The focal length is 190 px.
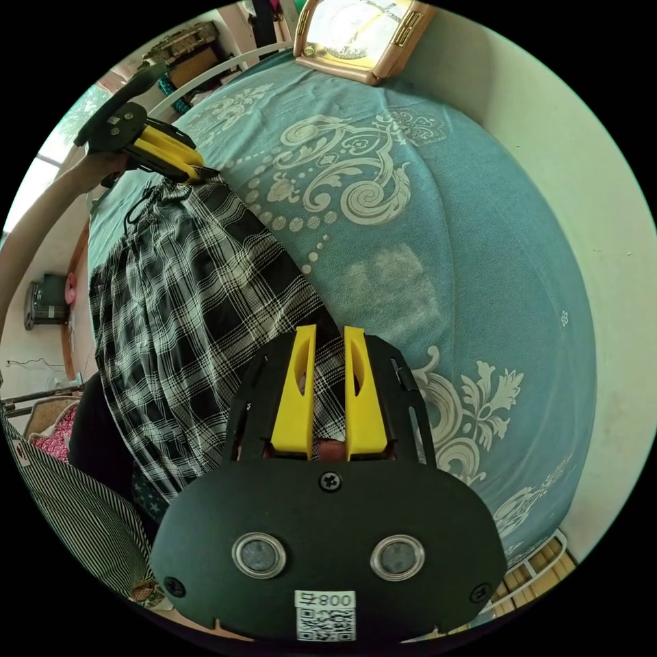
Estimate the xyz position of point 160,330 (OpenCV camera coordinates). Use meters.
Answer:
(-0.168, -0.004, 0.152)

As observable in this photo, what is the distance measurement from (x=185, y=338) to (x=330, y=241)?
0.494 feet

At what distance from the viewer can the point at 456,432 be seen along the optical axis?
128mm

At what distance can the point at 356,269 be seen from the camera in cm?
13.4

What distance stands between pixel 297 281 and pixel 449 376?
5.34 inches

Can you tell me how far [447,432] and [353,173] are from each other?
23.3 cm

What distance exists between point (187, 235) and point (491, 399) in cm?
31.4

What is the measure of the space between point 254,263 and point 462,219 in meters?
0.176

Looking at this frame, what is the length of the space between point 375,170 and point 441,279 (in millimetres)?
109

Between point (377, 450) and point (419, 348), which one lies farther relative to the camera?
point (419, 348)

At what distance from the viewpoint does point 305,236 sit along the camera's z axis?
13.8 cm

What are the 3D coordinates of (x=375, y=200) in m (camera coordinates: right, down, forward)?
(0.039, -0.107, 0.129)

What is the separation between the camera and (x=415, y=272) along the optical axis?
12.8cm

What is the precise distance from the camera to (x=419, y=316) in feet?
0.423

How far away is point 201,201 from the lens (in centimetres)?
13.7

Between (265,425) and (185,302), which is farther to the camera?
(185,302)

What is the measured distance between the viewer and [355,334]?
10.8 centimetres

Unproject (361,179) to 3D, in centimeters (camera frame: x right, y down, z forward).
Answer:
(2.9, -13.0, 12.9)

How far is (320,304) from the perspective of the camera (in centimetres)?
13.5

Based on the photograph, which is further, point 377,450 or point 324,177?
point 324,177

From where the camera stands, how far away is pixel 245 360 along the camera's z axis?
5.68 inches
